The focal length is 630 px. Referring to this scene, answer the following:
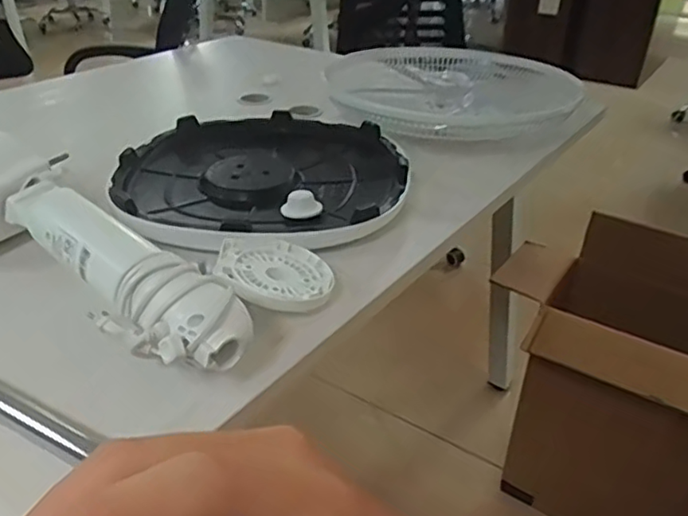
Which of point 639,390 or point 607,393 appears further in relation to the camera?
point 607,393

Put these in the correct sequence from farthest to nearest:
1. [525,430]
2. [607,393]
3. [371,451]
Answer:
1. [371,451]
2. [525,430]
3. [607,393]

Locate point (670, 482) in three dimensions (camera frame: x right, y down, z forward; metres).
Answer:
(0.592, 0.407, 1.175)

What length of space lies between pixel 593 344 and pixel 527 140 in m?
0.355

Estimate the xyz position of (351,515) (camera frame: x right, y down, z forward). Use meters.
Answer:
(0.002, 0.067, 0.164)

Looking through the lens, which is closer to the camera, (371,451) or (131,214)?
(131,214)

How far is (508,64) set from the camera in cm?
126.1

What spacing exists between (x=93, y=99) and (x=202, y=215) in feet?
4.012

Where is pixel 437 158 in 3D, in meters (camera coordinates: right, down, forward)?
(0.157, -0.169, 1.075)

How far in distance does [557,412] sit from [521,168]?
1.536 ft

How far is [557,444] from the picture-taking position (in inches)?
49.72

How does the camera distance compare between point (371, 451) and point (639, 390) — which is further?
point (371, 451)

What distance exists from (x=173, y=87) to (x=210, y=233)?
108.3 centimetres

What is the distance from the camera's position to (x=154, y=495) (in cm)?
13.1

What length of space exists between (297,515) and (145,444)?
1.83 inches

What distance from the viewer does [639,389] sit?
104.0 cm

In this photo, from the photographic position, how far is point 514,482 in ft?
4.518

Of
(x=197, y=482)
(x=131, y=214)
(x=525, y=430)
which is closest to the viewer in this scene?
(x=197, y=482)

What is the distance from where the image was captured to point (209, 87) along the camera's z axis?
148.8cm

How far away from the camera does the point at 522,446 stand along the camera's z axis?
1315 millimetres

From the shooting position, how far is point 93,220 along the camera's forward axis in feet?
2.169

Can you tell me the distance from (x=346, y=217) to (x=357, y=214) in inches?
1.21

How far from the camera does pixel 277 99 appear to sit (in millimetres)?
1226
